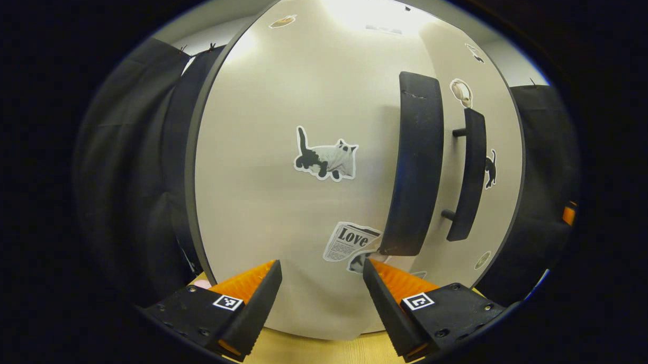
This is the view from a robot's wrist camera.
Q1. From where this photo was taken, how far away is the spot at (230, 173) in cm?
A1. 14.5 centimeters

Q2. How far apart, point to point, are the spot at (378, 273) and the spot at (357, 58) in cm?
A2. 22.8 centimeters

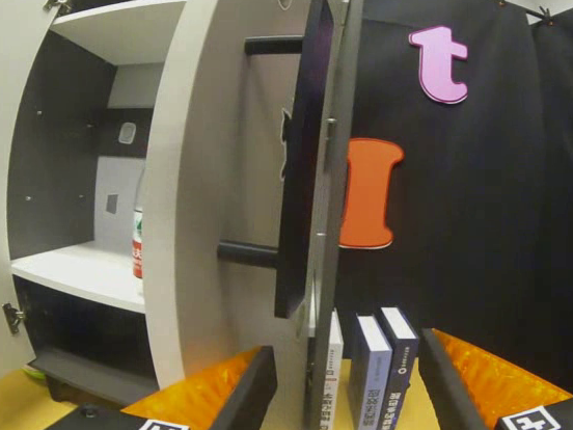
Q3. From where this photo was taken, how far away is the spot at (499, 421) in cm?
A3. 6.1 centimeters

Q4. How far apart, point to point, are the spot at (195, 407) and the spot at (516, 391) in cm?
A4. 10.8 centimeters

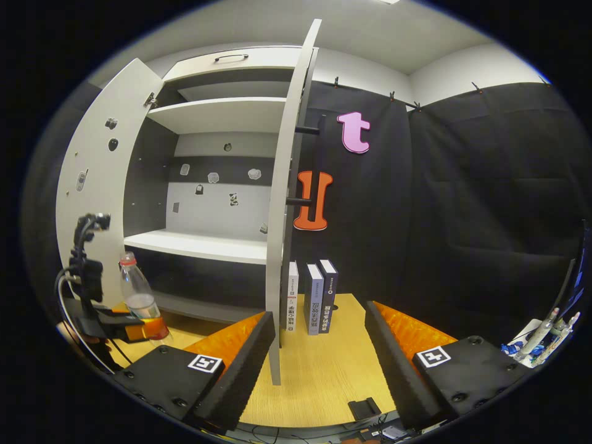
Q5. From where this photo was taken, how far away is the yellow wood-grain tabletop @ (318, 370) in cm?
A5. 38.3 centimeters

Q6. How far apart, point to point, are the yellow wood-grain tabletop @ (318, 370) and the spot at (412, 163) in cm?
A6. 117.5 centimeters

